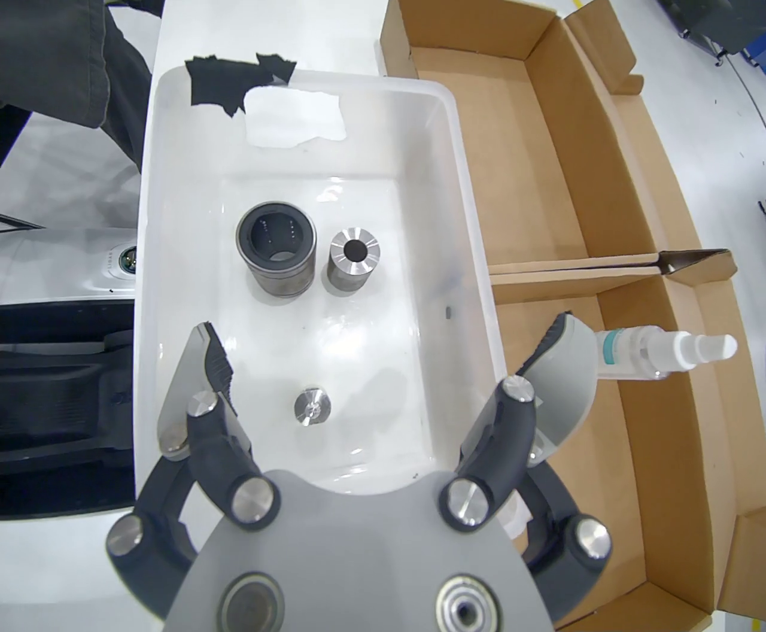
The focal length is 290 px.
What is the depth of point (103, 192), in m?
0.77
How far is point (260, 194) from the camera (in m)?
0.27
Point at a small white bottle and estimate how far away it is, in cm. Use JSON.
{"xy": [647, 352], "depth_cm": 18.9}
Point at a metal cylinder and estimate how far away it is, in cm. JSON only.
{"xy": [275, 236], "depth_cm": 22.3}
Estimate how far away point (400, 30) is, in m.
0.27
